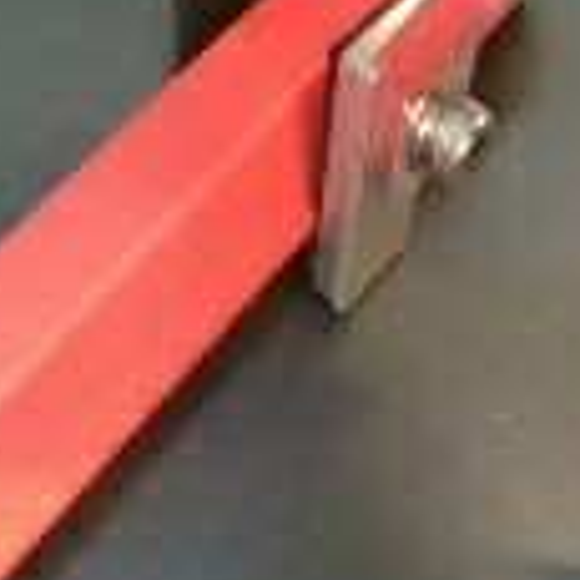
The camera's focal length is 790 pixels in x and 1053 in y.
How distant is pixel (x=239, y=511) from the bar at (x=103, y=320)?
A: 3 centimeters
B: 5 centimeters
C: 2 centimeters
A
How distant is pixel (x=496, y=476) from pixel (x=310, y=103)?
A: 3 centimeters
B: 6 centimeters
B
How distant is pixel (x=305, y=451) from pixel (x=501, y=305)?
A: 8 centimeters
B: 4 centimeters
B
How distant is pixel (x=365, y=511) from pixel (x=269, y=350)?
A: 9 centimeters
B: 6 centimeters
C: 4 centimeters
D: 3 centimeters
D
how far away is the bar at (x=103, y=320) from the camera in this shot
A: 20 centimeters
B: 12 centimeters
B
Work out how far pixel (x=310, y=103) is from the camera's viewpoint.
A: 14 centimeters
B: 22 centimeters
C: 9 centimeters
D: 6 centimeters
A
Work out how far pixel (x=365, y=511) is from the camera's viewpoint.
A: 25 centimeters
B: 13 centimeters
B
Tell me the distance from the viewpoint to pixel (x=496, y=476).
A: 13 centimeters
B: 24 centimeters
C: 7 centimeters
A
